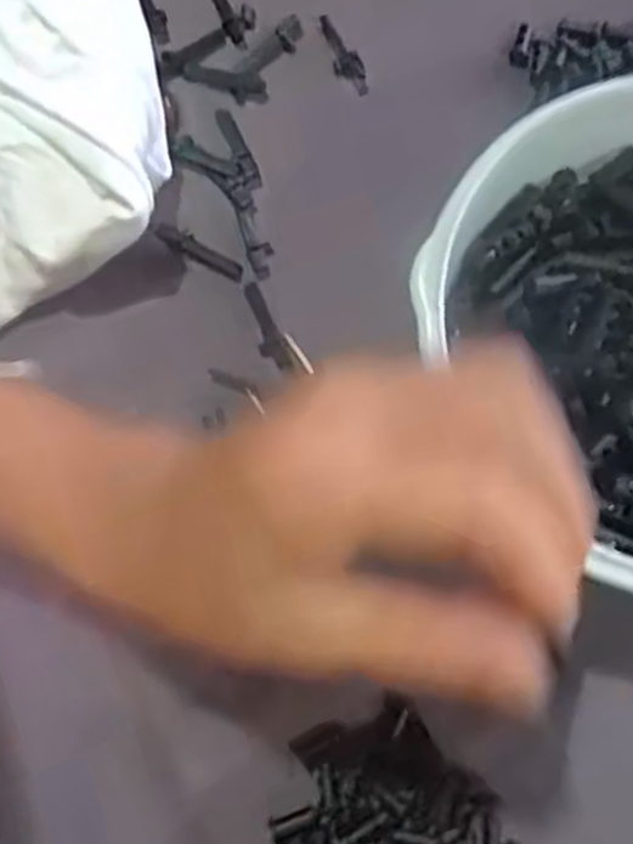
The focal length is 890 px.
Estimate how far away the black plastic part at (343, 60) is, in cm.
37.3
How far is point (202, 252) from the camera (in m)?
0.35
